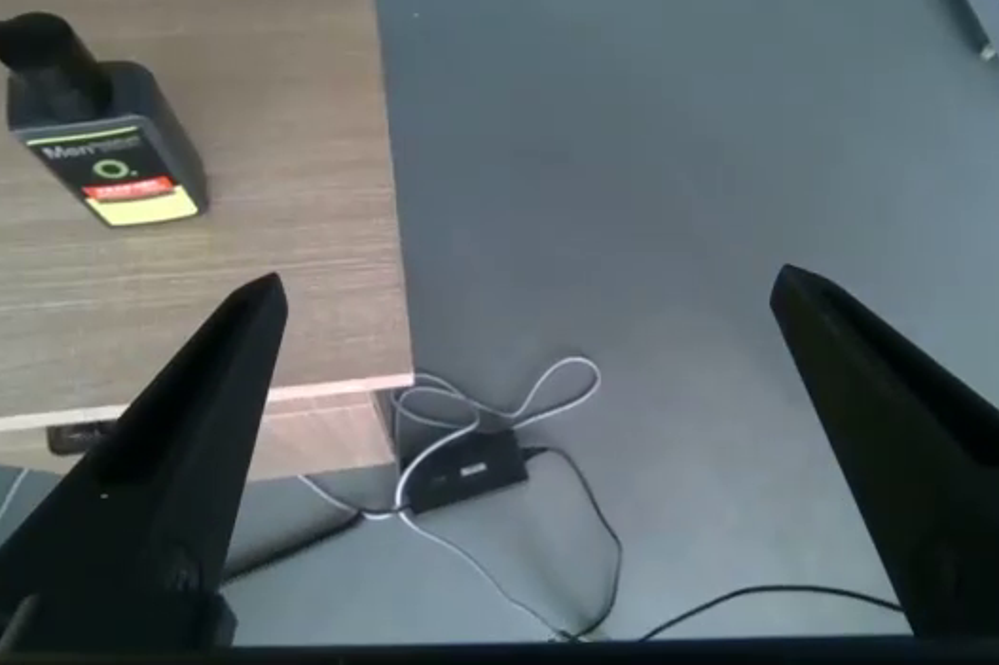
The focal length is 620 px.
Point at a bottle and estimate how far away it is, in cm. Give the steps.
Pixel: (93, 124)
Endpoints: (40, 159), (135, 64)
Size in the image = √((135 - 40)² + (159 - 64)²) = 134 px
Actual size ≈ 6.7 cm
Distance = focal length · actual size / size in the image = 620 · 6.7 / 134 = 31.0 cm
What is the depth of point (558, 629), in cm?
100.2
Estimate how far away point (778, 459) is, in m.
1.16
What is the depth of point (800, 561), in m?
1.10
